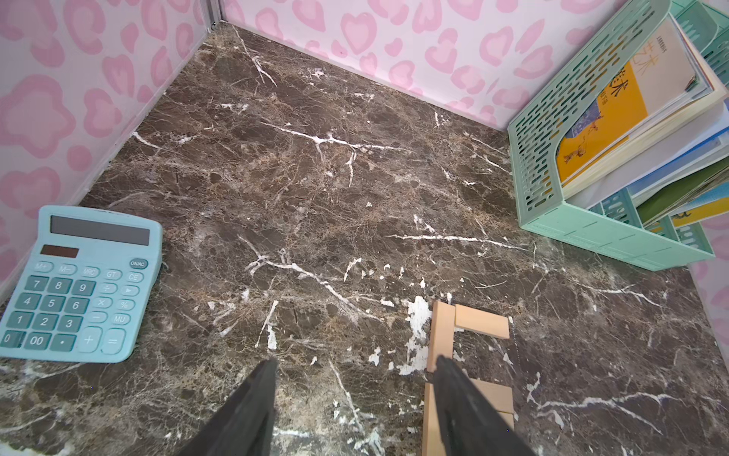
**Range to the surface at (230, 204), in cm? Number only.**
36.5

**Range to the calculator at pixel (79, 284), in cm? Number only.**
26.6

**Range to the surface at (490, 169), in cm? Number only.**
52.6

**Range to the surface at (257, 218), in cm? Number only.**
36.6

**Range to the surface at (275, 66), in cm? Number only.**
48.9

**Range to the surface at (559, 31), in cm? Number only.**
44.5

